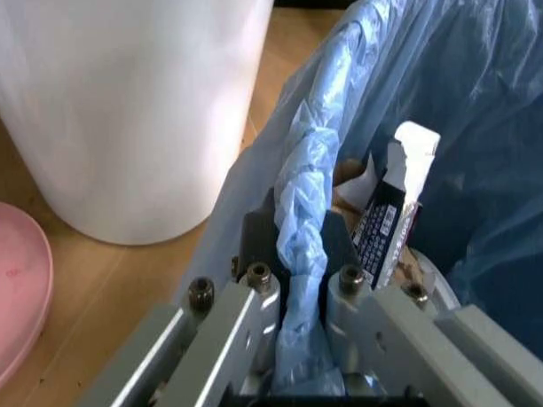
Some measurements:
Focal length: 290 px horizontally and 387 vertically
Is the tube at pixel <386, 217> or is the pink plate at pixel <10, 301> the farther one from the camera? pink plate
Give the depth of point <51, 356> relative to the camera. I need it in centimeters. 35.1
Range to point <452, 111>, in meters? 0.192
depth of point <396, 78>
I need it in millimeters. 177
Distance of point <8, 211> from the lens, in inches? 15.2
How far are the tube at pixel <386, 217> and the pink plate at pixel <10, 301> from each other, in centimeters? 44.6
